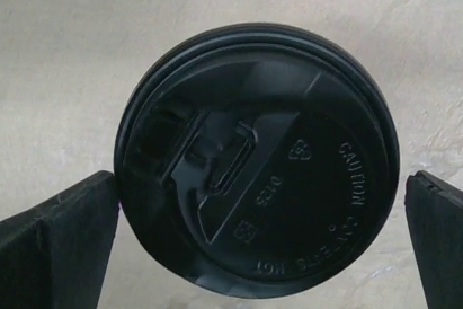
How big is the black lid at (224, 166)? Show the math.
Actual span ~ 8.3 cm
Endpoints: (119, 187), (394, 134)
Span in pixels = sqrt((394 - 119)**2 + (187 - 134)**2) = 280 px
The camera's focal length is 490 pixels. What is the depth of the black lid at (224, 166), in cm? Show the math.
Depth = focal length * actual span / span in pixels = 490 * 8.3 / 280 = 14.5 cm
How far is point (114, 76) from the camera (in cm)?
25.4
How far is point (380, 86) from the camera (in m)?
0.256
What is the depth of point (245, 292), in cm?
15.6
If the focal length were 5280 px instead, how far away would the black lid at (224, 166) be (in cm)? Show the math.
Depth = focal length * actual span / span in pixels = 5280 * 8.3 / 280 = 156.5 cm
